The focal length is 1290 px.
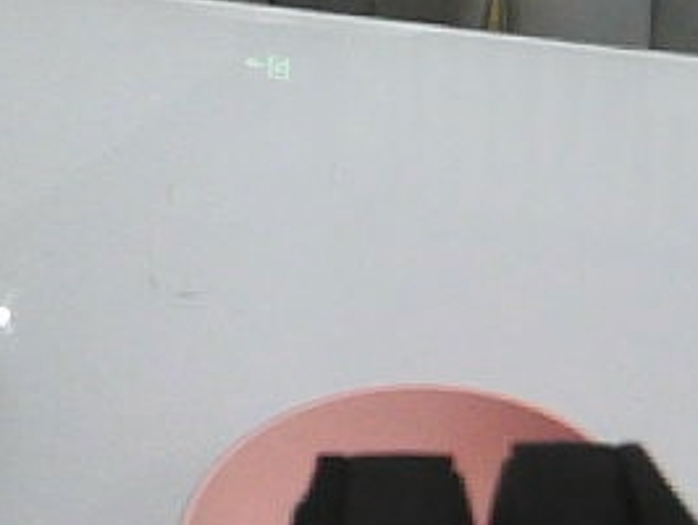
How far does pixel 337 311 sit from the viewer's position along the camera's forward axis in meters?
0.596

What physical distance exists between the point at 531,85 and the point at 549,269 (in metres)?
0.239

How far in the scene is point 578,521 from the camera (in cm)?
10.0

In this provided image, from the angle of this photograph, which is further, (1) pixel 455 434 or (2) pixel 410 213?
(2) pixel 410 213

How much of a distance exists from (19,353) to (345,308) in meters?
0.142

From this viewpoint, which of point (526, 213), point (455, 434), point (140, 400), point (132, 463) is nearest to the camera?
point (455, 434)

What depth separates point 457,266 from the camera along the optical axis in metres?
0.630

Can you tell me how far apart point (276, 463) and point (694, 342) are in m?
0.232

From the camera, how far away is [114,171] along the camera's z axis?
2.391 feet

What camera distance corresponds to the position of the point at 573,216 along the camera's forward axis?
0.672 meters

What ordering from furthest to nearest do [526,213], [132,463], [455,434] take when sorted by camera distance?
[526,213] > [132,463] > [455,434]

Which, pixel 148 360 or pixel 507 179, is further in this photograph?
pixel 507 179

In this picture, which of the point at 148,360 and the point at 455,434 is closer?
the point at 455,434

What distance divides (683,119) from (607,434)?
329 mm

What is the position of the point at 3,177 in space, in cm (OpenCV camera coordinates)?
(-18.9, -4.7, 72.8)

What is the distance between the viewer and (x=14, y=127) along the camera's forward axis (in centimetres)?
78.6

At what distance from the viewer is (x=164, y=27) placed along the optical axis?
93.5 cm

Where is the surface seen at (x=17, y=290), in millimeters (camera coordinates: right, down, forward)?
(-153, 12, 618)

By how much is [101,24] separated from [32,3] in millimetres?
75

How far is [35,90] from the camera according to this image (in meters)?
0.835

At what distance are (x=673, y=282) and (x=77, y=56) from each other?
463 millimetres

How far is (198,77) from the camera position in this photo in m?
0.854

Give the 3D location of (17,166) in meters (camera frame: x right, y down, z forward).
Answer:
(-0.184, -0.054, 0.738)
